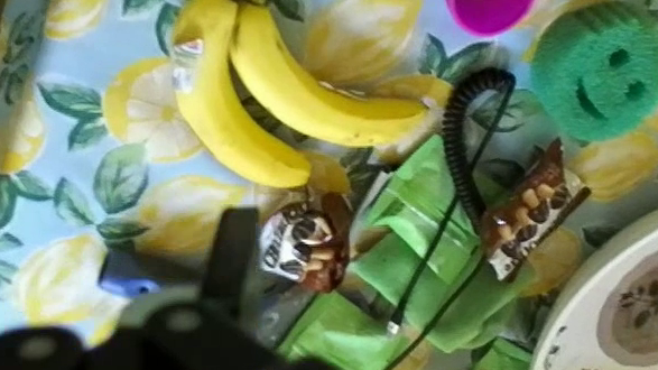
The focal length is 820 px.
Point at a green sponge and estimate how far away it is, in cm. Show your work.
Position in the image: (603, 61)
Endpoints: (548, 114), (656, 21)
Apparent size = √((656 - 548)² + (114 - 21)²) = 143 px
Physical size ≈ 9.4 cm
Depth = focal length × physical size / apparent size = 820 × 9.4 / 143 = 53.9 cm
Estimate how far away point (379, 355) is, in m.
0.673
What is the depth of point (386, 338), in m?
0.667
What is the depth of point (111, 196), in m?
0.577
